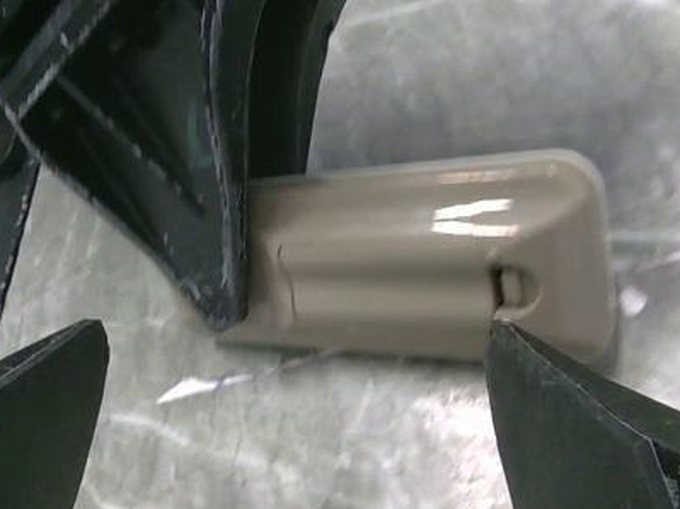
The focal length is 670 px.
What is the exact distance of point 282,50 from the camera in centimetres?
18.2

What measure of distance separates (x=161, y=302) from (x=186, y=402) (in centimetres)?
4.6

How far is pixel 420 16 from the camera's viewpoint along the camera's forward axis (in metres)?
0.252

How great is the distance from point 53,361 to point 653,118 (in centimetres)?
16.2

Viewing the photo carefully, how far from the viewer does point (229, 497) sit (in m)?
0.195

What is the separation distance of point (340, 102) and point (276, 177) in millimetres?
79

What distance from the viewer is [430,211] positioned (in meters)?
0.154

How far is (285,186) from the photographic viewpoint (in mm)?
179

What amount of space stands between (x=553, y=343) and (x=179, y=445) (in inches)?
4.89

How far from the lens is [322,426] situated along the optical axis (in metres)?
0.191

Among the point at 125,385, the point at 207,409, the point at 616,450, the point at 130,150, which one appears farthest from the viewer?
the point at 125,385

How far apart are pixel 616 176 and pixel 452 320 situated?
64mm

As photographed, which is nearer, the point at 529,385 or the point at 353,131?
the point at 529,385

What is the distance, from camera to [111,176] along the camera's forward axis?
18.1 cm

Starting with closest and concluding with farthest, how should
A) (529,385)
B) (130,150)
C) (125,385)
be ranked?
(529,385)
(130,150)
(125,385)

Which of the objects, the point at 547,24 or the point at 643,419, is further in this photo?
the point at 547,24

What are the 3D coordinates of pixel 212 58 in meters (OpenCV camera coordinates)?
(-0.028, -0.043, 0.146)

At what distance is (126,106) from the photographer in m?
0.168

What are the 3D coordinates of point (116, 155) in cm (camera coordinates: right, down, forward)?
(-6.0, -2.6, 17.8)

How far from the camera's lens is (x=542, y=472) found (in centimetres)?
11.1

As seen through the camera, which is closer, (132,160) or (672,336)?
(672,336)

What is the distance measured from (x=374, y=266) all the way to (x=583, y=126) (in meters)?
0.080

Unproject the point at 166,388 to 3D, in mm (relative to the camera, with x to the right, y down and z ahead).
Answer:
(-60, 46, 228)
